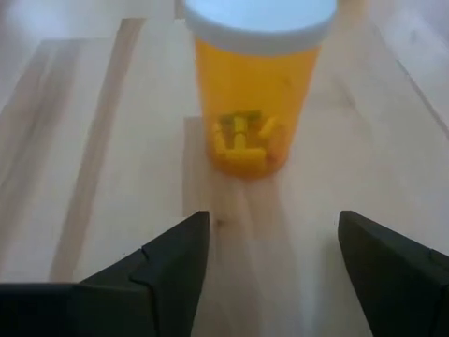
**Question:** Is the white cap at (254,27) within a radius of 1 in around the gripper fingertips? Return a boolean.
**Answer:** false

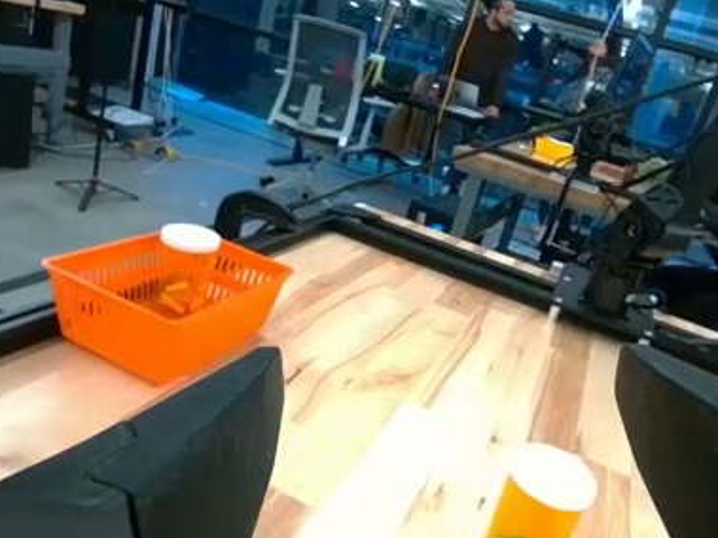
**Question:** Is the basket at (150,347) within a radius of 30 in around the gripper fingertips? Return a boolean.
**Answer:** true

